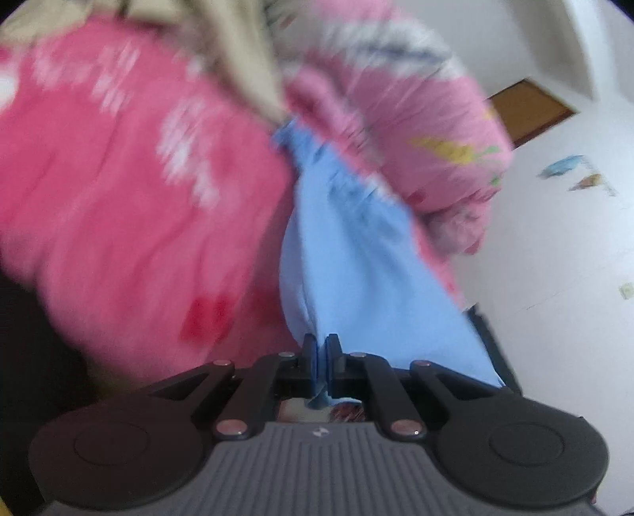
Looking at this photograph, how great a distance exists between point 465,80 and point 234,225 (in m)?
0.761

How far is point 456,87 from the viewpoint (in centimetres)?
61.2

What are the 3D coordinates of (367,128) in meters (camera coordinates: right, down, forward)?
(0.123, -0.377, 0.718)

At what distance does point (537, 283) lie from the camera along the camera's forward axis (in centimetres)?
141.6

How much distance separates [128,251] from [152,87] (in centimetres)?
23.1

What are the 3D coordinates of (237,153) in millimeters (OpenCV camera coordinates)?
(-104, -144, 338)

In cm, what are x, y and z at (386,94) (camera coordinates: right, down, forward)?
(15.8, -42.5, 61.7)

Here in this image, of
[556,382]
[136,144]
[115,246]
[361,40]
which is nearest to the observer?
[115,246]

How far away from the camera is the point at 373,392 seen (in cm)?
7.8

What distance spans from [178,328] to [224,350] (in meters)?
0.041

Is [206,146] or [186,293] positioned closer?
[186,293]

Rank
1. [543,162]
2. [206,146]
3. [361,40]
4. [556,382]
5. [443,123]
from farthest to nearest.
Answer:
[543,162], [556,382], [443,123], [361,40], [206,146]

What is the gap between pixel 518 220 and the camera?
167.2 cm

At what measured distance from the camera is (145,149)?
8.79 inches

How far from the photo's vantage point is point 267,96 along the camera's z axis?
43.6 centimetres

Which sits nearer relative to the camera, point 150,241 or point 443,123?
point 150,241

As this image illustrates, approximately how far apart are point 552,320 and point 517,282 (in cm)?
33.9

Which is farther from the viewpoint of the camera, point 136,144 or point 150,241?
point 136,144

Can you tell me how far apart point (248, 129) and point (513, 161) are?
2.330m

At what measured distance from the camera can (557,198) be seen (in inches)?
59.47

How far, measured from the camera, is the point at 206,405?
0.071m

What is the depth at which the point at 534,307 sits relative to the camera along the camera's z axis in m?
1.377
